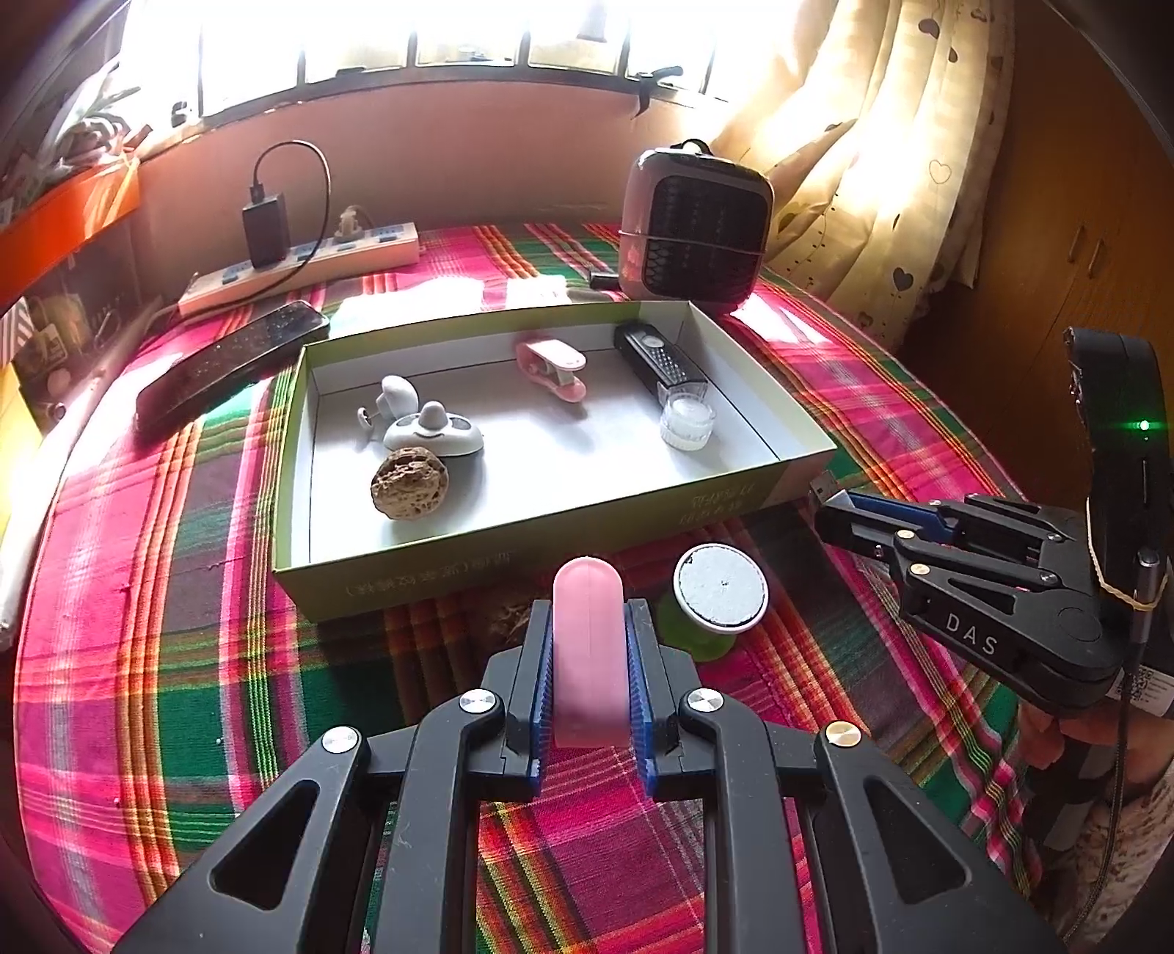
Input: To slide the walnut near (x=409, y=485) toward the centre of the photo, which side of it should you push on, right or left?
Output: left
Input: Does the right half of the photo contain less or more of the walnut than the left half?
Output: less
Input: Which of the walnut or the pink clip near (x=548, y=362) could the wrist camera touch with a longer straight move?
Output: the pink clip
